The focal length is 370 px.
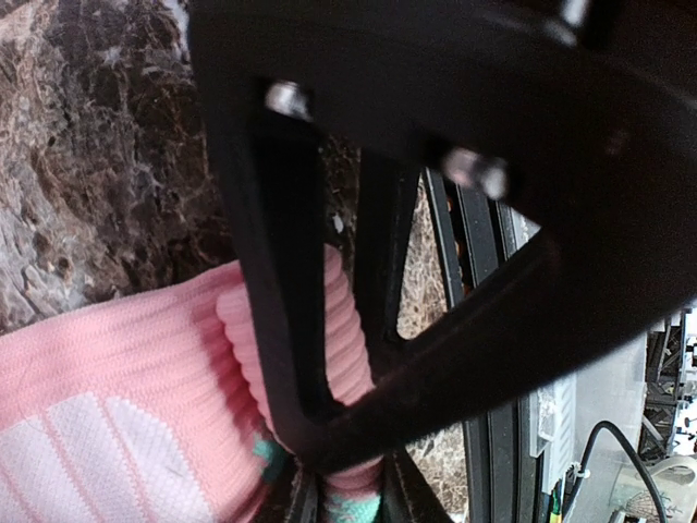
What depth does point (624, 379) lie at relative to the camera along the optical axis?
0.339 meters

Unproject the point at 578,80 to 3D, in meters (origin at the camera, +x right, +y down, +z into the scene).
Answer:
(0.016, -0.012, 0.019)

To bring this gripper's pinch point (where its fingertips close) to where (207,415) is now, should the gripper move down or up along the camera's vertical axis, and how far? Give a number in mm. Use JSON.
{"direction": "up", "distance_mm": 22}

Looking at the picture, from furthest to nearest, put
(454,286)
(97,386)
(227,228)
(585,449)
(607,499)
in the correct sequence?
(607,499), (585,449), (454,286), (227,228), (97,386)

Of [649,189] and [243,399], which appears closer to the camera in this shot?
[649,189]

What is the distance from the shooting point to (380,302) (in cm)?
9.1

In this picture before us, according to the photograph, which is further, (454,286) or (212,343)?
(454,286)

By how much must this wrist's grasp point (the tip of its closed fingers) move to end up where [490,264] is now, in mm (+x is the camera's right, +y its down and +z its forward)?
(64, -53, 63)

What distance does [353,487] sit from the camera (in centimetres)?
7.8

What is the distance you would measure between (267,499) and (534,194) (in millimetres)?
73

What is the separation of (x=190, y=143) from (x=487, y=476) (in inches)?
7.48

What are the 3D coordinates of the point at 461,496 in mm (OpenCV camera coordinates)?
(56, 107, 143)

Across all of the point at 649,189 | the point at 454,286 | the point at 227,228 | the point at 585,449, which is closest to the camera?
the point at 649,189

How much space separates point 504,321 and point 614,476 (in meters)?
0.585

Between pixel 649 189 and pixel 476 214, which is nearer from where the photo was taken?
pixel 649 189

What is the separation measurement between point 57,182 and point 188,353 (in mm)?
48

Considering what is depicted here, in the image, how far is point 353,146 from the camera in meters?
0.113

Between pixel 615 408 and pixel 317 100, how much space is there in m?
0.458

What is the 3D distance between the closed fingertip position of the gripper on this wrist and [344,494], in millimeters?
14

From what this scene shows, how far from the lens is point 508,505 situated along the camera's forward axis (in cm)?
17.0

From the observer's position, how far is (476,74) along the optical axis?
24mm

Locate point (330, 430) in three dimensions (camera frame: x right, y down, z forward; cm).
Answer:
(-0.2, 2.9, 6.1)

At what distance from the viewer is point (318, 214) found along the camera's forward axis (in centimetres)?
5.5

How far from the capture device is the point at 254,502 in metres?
0.071

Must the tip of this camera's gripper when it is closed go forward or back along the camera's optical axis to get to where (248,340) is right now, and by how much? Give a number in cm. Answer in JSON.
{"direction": "back", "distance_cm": 1.7}

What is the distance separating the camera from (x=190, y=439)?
67mm
